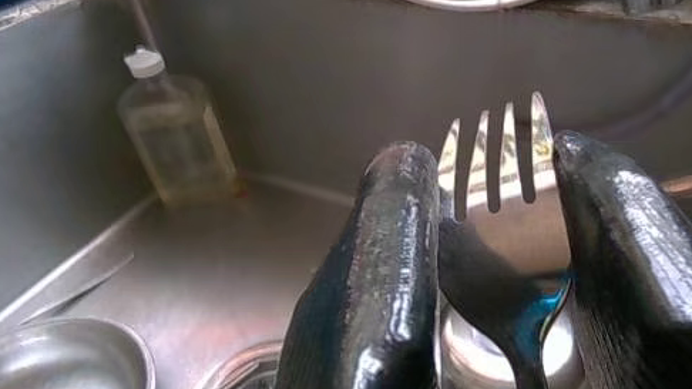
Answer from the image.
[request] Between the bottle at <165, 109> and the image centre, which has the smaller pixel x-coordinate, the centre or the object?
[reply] The object.
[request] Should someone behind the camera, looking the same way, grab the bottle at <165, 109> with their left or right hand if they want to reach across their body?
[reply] Right.
